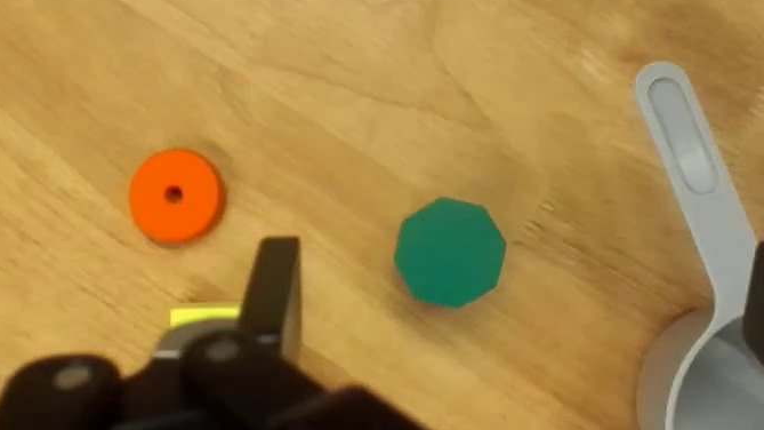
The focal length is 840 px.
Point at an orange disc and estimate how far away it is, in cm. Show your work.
Location: (176, 192)
Edge pixels: (176, 149), (176, 244)
Span in the image = 244 − 149 = 95 px
Real span ≈ 3.7 cm
Depth = focal length × real span ÷ span in the image = 840 × 3.7 ÷ 95 = 32.7 cm
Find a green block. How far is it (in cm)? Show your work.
Location: (450, 241)
Edge pixels: (403, 279), (495, 226)
Span in the image = √((495 − 403)² + (279 − 226)²) = 106 px
Real span ≈ 3.7 cm
Depth = focal length × real span ÷ span in the image = 840 × 3.7 ÷ 106 = 29.3 cm
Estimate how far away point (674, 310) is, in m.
0.33
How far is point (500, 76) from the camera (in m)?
0.34
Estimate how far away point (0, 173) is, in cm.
34.1
